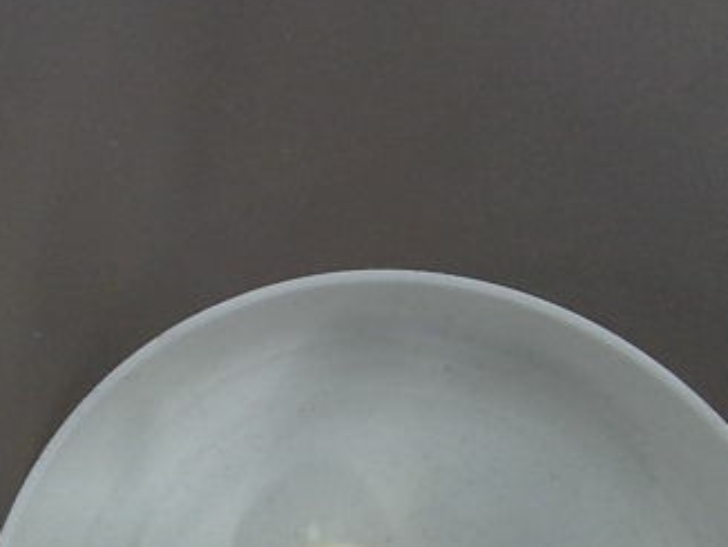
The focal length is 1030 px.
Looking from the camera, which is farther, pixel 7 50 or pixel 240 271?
pixel 7 50

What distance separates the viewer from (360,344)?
0.258 meters

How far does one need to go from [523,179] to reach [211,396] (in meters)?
0.098

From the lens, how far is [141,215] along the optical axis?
11.41 inches

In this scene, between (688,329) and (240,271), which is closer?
(688,329)

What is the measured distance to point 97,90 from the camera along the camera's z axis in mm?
300

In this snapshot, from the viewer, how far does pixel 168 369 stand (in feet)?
0.839

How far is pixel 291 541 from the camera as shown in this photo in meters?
0.262

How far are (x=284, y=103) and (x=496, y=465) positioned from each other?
11.4 centimetres

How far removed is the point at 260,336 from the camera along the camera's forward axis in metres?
0.257

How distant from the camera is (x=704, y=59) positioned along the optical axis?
26.9 centimetres

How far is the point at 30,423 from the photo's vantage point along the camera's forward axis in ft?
0.933

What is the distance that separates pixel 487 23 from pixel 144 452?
146 mm

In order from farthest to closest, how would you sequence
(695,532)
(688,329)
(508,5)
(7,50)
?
(7,50) > (508,5) > (688,329) > (695,532)

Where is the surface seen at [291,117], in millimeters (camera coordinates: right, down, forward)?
(-20, -43, 287)

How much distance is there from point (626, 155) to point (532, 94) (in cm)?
2.9

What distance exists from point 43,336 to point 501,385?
0.425 feet

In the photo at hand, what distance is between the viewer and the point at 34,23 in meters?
0.308

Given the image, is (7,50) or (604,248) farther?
(7,50)

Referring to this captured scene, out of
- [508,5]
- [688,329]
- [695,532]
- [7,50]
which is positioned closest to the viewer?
[695,532]

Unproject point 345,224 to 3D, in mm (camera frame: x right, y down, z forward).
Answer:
(-5, -13, 279)

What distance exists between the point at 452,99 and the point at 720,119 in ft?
0.218

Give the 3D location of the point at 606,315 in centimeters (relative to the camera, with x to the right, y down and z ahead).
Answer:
(5.9, 1.1, 26.2)
